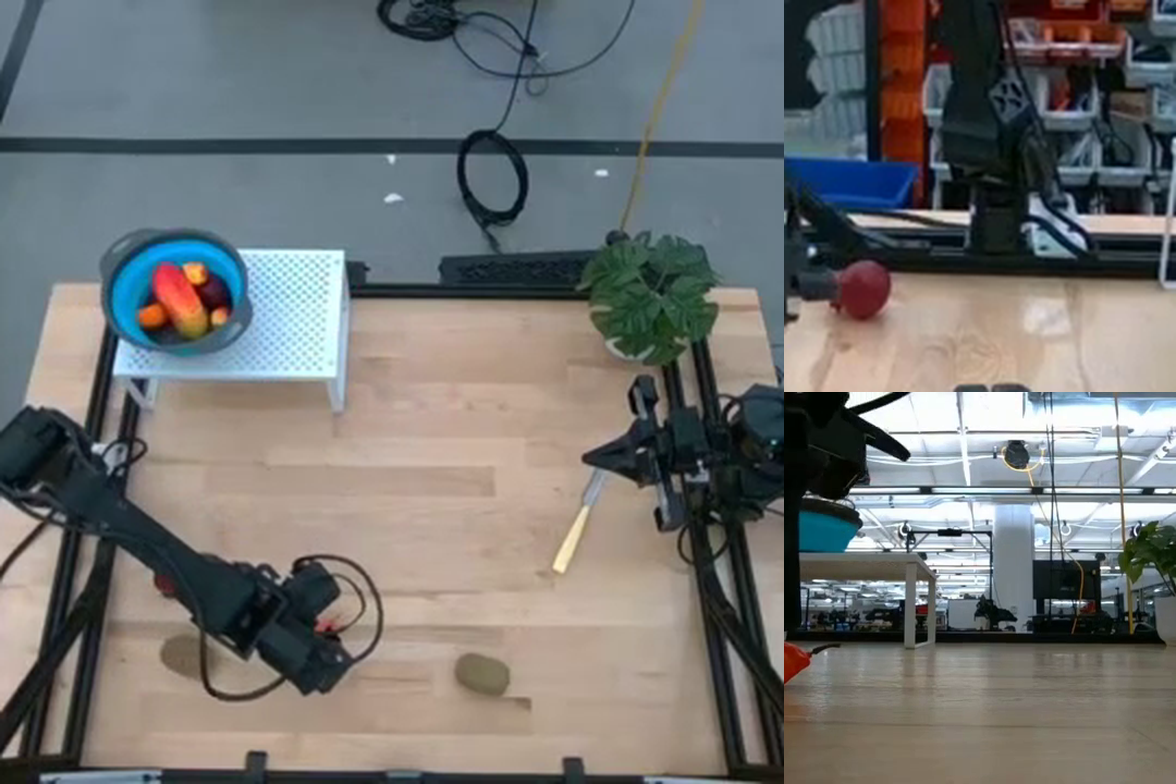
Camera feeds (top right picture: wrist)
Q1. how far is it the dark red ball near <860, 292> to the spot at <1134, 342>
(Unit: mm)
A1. About 225 mm.

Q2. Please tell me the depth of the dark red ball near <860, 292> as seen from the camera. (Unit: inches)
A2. About 26.3 in.

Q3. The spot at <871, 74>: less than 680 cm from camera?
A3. Yep.

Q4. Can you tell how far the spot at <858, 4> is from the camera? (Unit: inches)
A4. About 110.1 in.

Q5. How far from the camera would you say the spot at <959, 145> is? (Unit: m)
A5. About 0.740 m.

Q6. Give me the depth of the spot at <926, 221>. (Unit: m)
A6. About 0.872 m.

